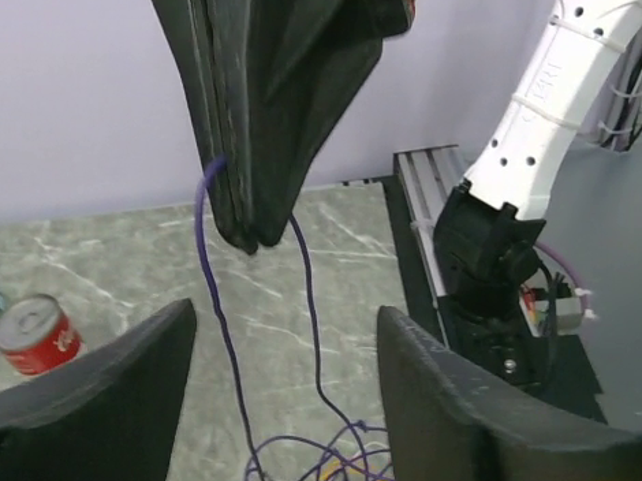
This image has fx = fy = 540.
### I'd like the distance from the camera to the surface at (440, 353). Report lengths in m. Digits only.
0.11

### Where in the image do you see a red can, and how far from the camera (in m)?
(33, 332), 0.48 meters

